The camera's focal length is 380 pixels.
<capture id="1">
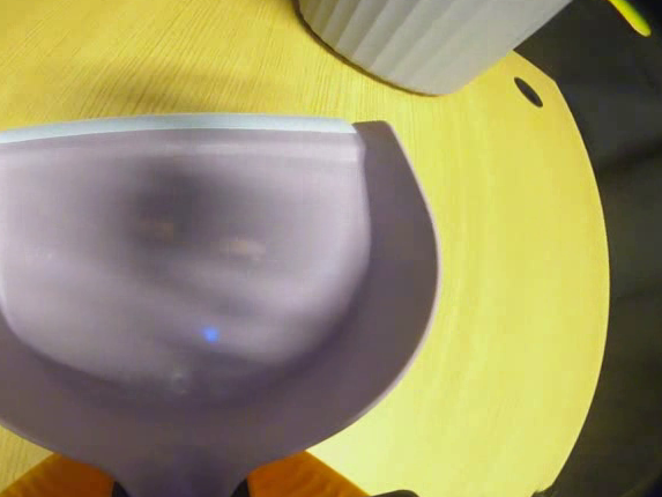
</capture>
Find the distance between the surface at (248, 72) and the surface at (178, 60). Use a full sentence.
Between the surface at (248, 72) and the surface at (178, 60), the distance is 0.046 m.

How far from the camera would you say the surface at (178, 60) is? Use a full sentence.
The surface at (178, 60) has a depth from the camera of 0.195 m.

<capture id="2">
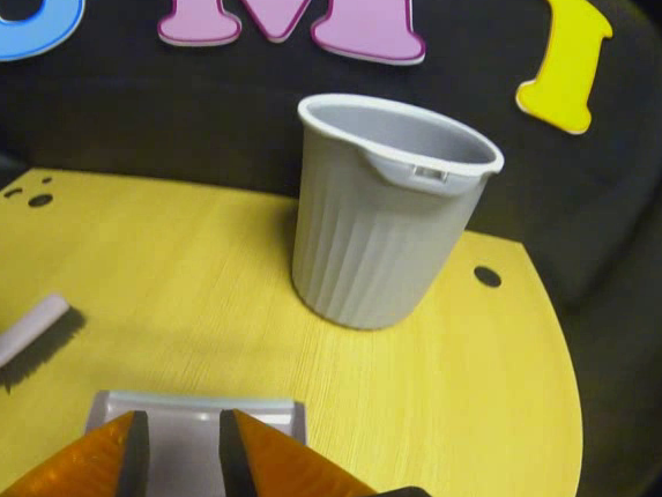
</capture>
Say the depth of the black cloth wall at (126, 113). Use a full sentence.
In camera coordinates, the black cloth wall at (126, 113) has a depth of 0.477 m.

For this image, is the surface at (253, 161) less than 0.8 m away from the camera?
Yes

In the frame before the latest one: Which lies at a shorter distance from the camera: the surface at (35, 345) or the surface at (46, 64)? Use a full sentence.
Comparing how far the surface at (35, 345) and the surface at (46, 64) are from the camera, the nearer is the surface at (35, 345).

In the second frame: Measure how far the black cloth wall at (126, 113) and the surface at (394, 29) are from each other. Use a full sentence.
The distance from the black cloth wall at (126, 113) to the surface at (394, 29) is 0.423 m.

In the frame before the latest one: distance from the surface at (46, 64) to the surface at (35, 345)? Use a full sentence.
The segment joining the surface at (46, 64) and the surface at (35, 345) has a length of 0.202 m.

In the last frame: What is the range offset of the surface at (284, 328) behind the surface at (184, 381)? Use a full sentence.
Behind the surface at (184, 381), at a greater camera distance, sits the surface at (284, 328), by 0.096 m.

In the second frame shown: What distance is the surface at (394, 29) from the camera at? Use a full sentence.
Relative to the camera, the surface at (394, 29) sits at a depth of 0.378 m.

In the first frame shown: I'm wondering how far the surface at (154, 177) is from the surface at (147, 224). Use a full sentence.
The real-world distance between the surface at (147, 224) and the surface at (154, 177) is approximately 0.024 m.

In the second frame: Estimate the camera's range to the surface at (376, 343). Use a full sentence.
The surface at (376, 343) lies at roughly 0.444 m from the camera.

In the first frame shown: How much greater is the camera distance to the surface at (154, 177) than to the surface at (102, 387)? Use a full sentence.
Depth-wise, the surface at (154, 177) exceeds the surface at (102, 387) by 0.025 m.

